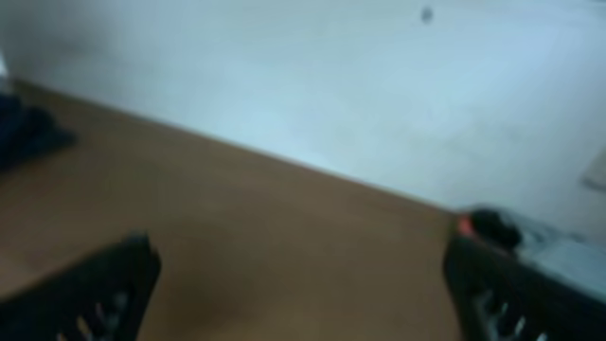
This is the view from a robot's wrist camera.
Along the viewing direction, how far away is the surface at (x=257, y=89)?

25.3 inches

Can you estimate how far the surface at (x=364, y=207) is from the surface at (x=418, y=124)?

7.4 inches

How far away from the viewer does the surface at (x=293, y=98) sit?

24.6 inches

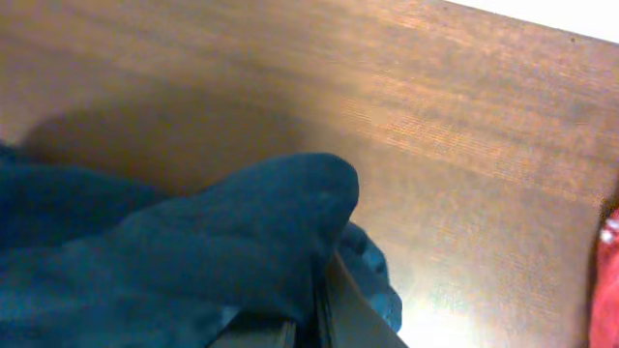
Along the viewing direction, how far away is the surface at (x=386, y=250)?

11.6 inches

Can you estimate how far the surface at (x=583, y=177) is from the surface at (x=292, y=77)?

11.1 inches

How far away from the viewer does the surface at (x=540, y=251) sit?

11.1 inches

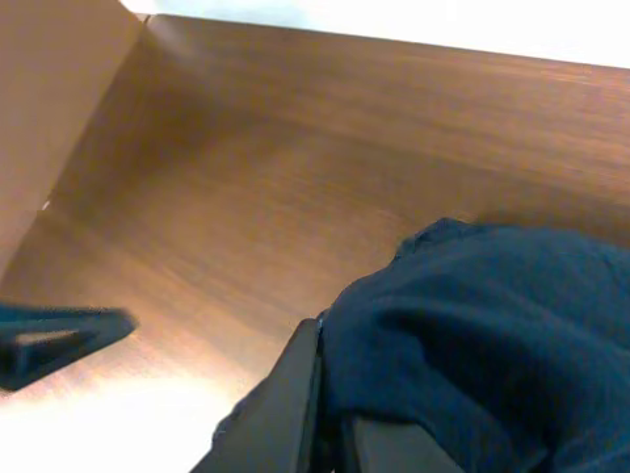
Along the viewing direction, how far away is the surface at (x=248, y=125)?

25.4 inches

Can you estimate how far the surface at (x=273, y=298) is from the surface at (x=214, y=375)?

4.7 inches

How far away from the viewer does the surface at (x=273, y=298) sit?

21.0 inches

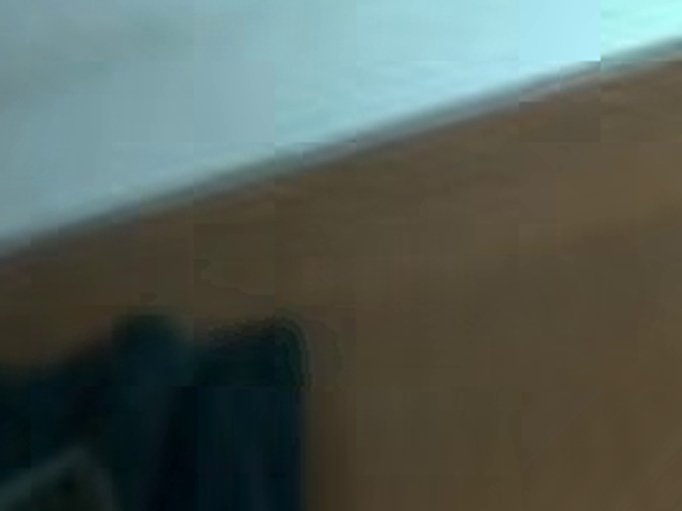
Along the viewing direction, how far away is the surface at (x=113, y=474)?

16.4 inches

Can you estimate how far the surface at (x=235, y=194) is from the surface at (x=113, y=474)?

10.9 inches

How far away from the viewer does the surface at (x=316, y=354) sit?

20.9 inches

